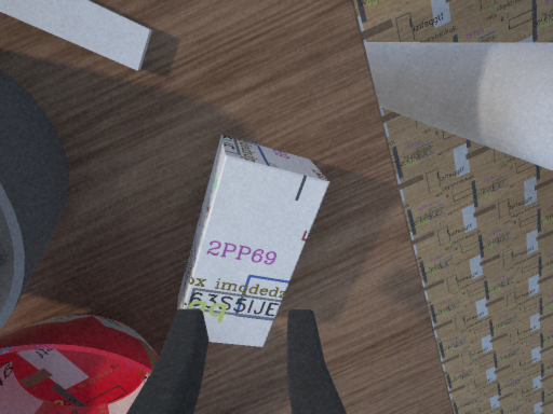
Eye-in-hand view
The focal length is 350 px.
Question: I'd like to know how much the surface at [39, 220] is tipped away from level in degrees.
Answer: 84

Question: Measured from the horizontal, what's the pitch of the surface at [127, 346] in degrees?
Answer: 66

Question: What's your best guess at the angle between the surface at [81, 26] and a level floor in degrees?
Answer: 0

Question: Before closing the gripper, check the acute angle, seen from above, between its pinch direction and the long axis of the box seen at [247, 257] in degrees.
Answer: 72

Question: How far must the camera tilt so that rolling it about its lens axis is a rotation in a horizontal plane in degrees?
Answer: 27

